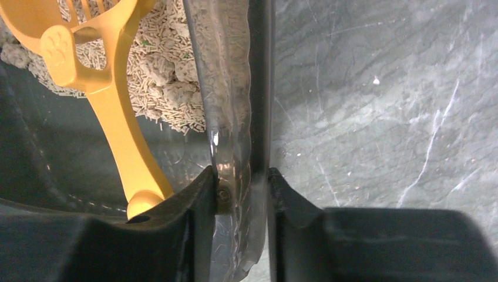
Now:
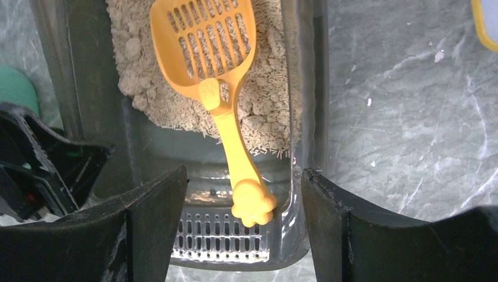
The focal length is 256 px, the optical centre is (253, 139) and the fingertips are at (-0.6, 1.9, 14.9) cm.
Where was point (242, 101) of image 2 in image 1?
[159, 61]
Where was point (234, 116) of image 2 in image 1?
[116, 94]
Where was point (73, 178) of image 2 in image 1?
out of view
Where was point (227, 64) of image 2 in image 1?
[104, 1]
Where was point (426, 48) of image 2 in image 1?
out of view
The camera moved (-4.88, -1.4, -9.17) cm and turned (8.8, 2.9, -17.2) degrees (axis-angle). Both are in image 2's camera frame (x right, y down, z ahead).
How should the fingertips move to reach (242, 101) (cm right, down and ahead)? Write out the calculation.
In image 1: (159, 61)
Lens distortion: small
With the camera's turn undone = (159, 61) rotated by (-8.8, -2.9, 17.2) degrees = (170, 76)
Disparity in x = 170 − 242 = -72 px
Pixels from centre = 170 − 253 = -83 px
Depth = (focal length × move right − pixels from centre × move ahead) ÷ disparity = (256 × (-4.88) − (-83) × (-9.17)) ÷ (-72) = (-1249.28 − 761.11) ÷ (-72) = -2010.39 ÷ (-72) = 27.9 cm
Right of the camera = (x − centre x) × depth ÷ focal length = (242 − 253) × 27.9 ÷ 256 = -1.2 cm
Down from the camera = (y − centre y) × depth ÷ focal length = (101 − 139) × 27.9 ÷ 256 = -4.1 cm
From the fingertips = (right, down, depth) − fingertips = (-1.2, -4.1, 27.9) − (-0.6, 1.9, 14.9) = (-0.6, -6.0, 13.0) cm
If I closed now, would that point be between the fingertips? no
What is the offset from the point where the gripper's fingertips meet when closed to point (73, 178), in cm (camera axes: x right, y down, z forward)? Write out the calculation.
In image 1: out of view, so can't triangulate
Depth ≈ 21.9 cm
Right of the camera ≈ -15.6 cm
Down from the camera ≈ 3.4 cm
From the fingertips = (right, down, depth) − fingertips = (-15.6, 3.4, 21.9) − (-0.6, 1.9, 14.9) = (-15.0, 1.5, 7.0) cm
If I closed now, would that point be between the fingertips? no
